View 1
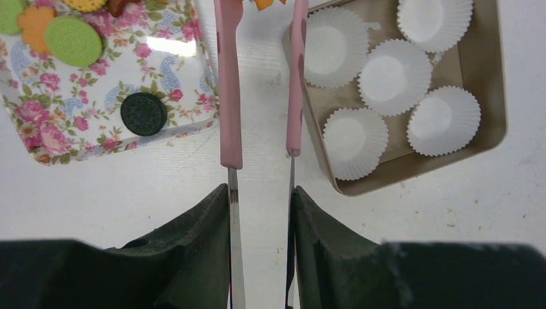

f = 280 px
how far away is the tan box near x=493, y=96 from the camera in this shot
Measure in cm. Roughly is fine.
28
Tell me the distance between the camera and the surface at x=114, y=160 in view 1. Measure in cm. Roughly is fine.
32
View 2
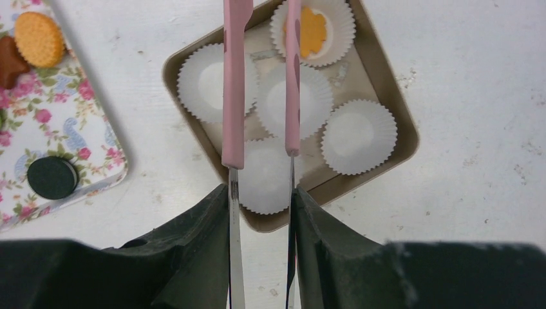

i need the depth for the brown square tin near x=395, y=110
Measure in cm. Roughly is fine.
28
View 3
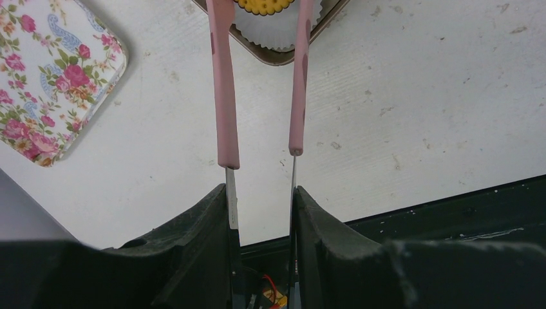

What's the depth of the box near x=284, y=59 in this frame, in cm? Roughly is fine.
21
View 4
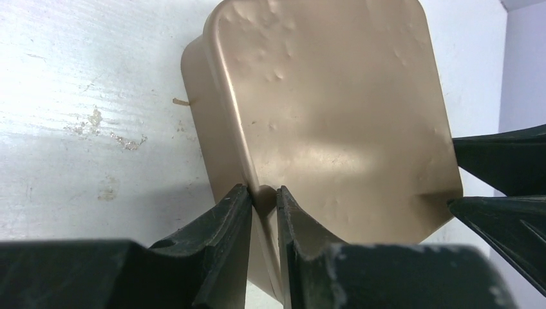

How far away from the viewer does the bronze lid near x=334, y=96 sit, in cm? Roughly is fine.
17
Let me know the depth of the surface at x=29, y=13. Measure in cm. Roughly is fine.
14
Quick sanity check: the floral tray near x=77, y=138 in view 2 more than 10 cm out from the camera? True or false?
true
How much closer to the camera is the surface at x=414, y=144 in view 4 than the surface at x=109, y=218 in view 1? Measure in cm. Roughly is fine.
14
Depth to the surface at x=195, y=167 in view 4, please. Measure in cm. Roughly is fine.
19
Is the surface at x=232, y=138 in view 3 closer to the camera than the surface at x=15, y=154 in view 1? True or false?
true
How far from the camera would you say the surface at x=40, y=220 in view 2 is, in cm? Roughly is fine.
31
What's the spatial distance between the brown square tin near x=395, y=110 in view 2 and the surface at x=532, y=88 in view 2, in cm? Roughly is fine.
18
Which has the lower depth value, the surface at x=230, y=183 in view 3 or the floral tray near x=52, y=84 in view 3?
surface at x=230, y=183 in view 3
